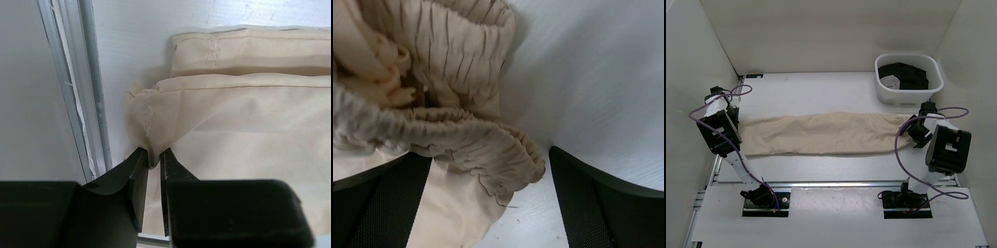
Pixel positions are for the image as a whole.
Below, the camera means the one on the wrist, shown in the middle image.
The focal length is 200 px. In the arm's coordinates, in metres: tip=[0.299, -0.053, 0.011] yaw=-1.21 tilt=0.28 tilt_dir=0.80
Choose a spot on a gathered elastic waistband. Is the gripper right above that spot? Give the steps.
Gathered elastic waistband: at (462, 134)
Spot straight below the gripper: (490, 149)
Offset right in the picture: about -0.008 m
Offset up in the picture: about 0.037 m
Picture right, in the arm's axes = (cos(yaw), sin(yaw)) = (cos(-1.21), sin(-1.21)) = (0.353, -0.936)
Picture up, in the arm's axes = (-sin(yaw), cos(yaw)) = (0.936, 0.353)
Move = offset right * picture right + offset up * picture up = -0.008 * (0.353, -0.936) + 0.037 * (0.936, 0.353) = (0.032, 0.021) m
New position = tip + move = (0.299, -0.053) + (0.032, 0.021) = (0.331, -0.032) m
Length of the move = sqrt(0.032^2 + 0.021^2) = 0.038 m
Lined up (within 0.02 m)? 0.038 >= 0.02, so no
